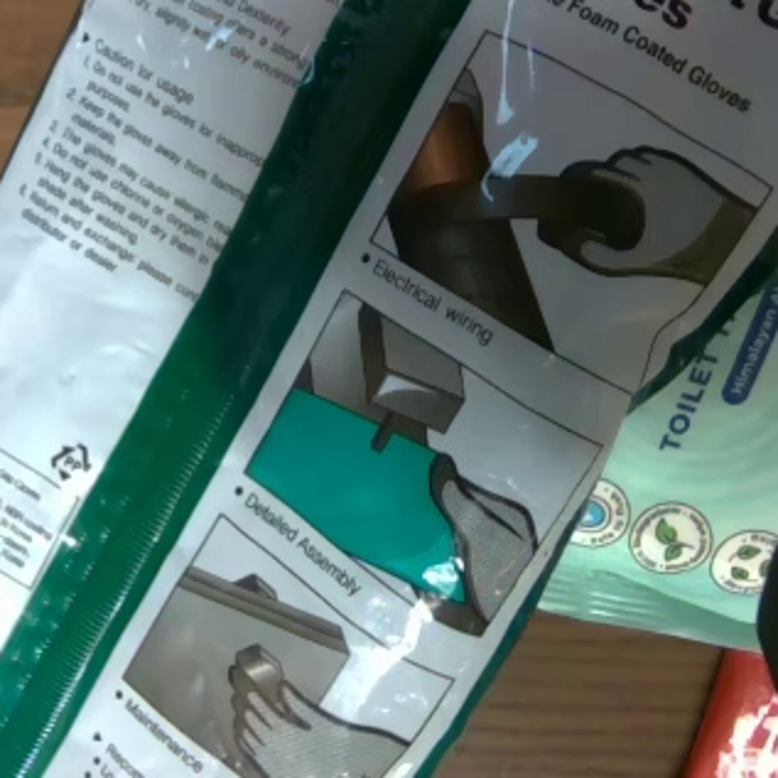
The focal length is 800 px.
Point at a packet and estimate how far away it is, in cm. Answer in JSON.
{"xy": [528, 114], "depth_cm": 12.7}
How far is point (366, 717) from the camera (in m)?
0.14
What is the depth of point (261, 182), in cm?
14.2
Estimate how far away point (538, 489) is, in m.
0.13
